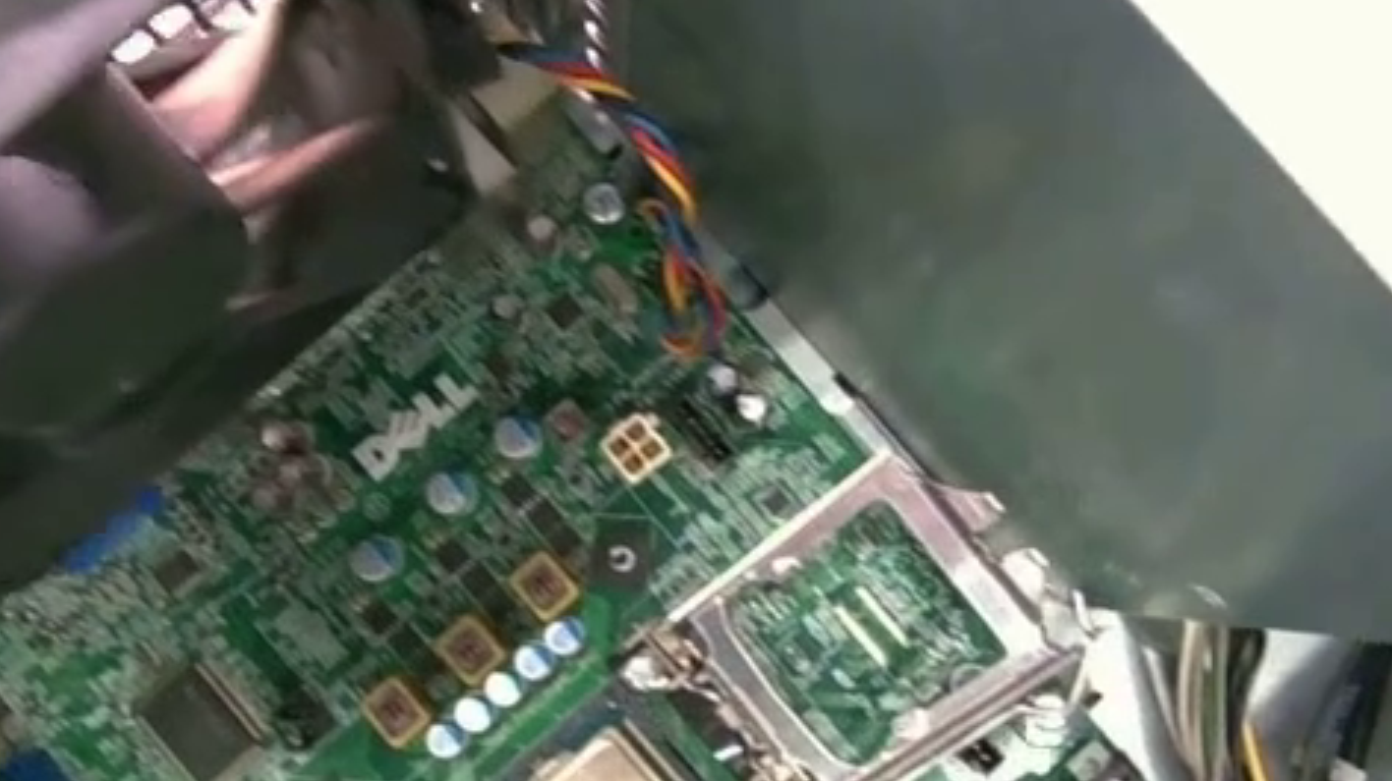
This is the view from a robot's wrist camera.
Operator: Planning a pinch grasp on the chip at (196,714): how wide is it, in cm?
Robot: 2.2 cm
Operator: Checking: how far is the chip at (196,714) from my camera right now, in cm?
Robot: 22.6 cm
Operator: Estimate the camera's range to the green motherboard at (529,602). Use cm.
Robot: 22.8 cm
